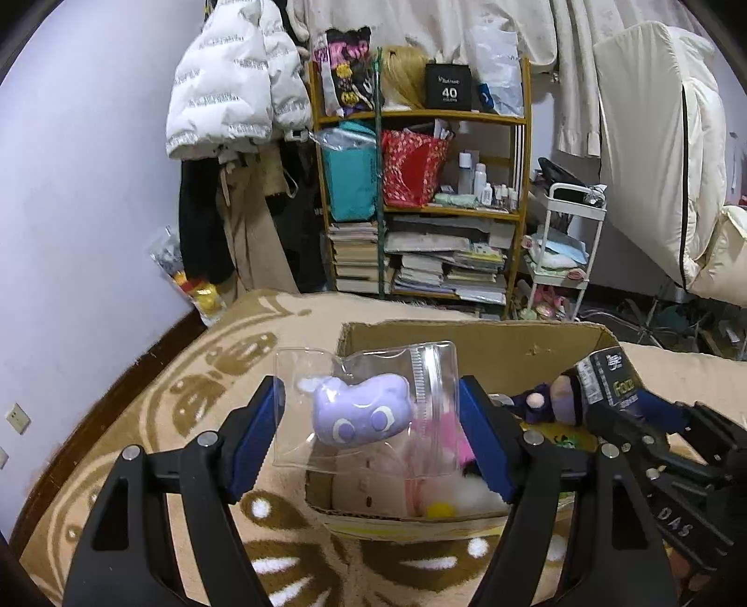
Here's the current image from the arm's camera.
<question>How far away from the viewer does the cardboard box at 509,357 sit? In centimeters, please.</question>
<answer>The distance between the lens and the cardboard box at 509,357 is 23.0 centimeters.</answer>
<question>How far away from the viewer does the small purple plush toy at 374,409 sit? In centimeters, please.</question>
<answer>The distance between the lens and the small purple plush toy at 374,409 is 10.1 centimeters.</answer>
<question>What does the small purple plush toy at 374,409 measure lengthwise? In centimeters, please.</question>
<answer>Judging from the image, the small purple plush toy at 374,409 is about 3.8 centimeters long.</answer>
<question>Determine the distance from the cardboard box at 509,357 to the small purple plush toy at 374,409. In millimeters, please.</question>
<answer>A straight line from the cardboard box at 509,357 to the small purple plush toy at 374,409 would be 177 millimeters long.</answer>
